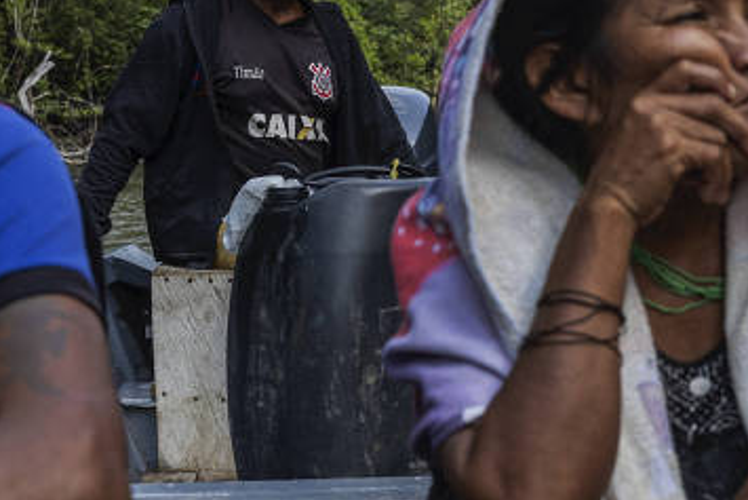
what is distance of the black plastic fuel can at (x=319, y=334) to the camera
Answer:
268.8cm
